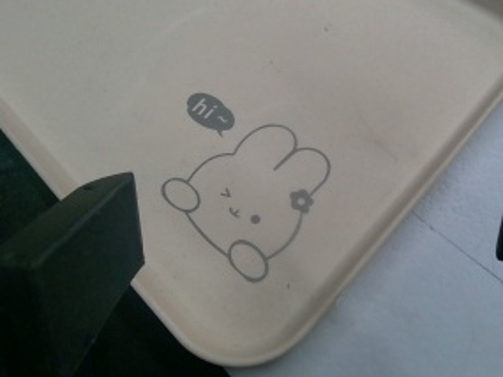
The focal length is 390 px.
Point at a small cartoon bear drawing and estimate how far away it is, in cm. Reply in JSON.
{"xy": [244, 199], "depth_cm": 18.7}
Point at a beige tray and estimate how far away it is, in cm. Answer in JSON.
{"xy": [283, 81], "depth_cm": 22.3}
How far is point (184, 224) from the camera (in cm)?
18.2
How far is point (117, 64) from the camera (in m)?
0.230
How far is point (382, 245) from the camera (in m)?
0.178
